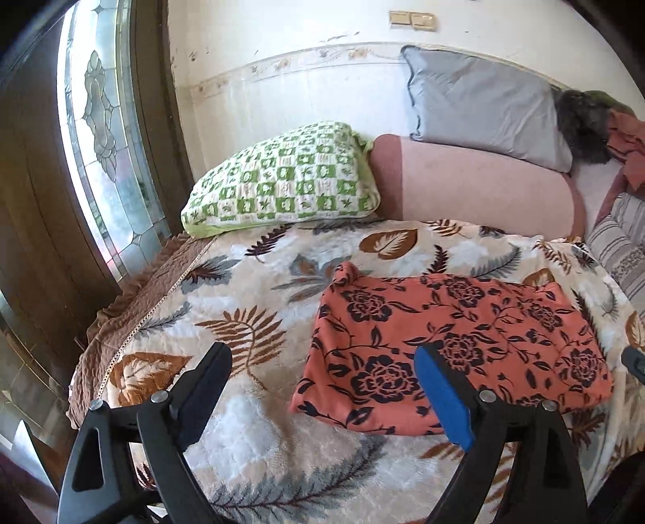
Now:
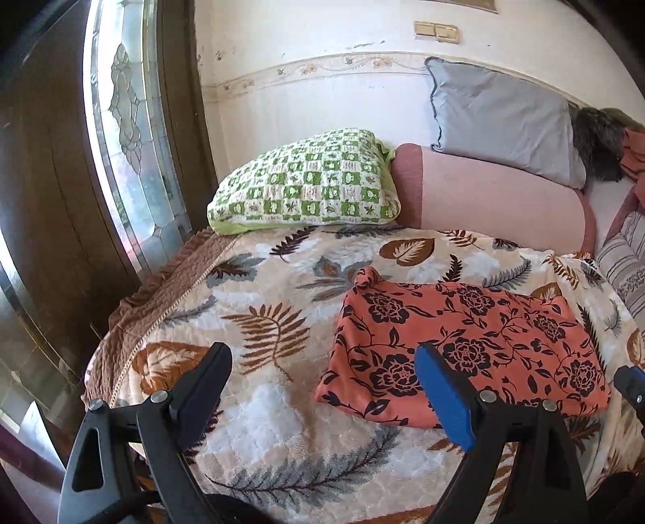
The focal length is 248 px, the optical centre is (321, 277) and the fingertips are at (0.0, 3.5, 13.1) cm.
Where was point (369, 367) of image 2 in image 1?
[350, 371]
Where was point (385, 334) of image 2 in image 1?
[366, 334]
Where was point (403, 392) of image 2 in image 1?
[388, 397]
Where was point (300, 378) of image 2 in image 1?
[275, 387]
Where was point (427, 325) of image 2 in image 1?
[412, 321]
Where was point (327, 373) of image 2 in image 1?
[302, 381]
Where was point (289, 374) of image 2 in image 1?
[263, 383]
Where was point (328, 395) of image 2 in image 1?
[304, 405]
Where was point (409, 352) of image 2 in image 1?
[393, 352]
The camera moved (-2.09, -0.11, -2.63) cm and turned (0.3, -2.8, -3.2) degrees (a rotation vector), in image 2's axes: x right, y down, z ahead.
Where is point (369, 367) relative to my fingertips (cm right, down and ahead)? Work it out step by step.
In image 1: (350, 371)
Lens distortion: too large to triangulate
Depth by eye: about 29.4 cm
Right of the camera: about 6.1 cm
Down from the camera: about 11.3 cm
From the fingertips = (right, down, depth) - fingertips = (6.1, 11.3, 29.4) - (0.0, 3.5, 13.1) = (6.1, 7.8, 16.3) cm
Between the fingers? no
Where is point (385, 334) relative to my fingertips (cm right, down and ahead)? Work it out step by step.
In image 1: (366, 334)
Lens distortion: too large to triangulate
Depth by eye: about 33.5 cm
Right of the camera: about 9.0 cm
Down from the camera: about 8.0 cm
From the fingertips = (right, down, depth) - fingertips = (9.0, 8.0, 33.5) - (0.0, 3.5, 13.1) = (9.0, 4.5, 20.4) cm
Between the fingers? no
